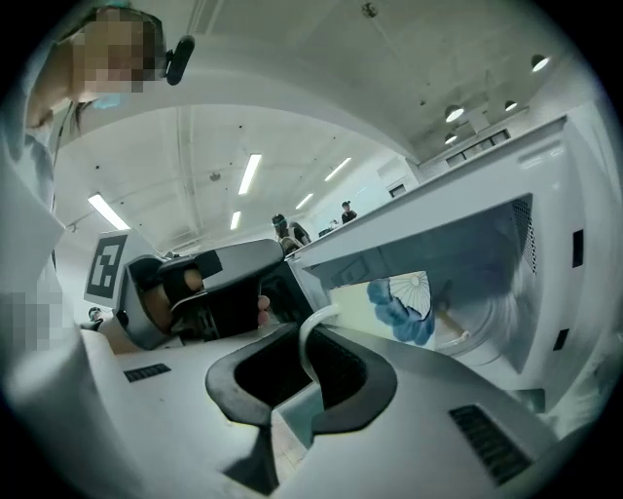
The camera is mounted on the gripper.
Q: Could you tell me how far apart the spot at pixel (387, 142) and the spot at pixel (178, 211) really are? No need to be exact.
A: around 511 cm
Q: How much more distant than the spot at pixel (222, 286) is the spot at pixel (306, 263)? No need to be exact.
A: around 14 cm
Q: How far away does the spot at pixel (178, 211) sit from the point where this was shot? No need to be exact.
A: around 302 cm
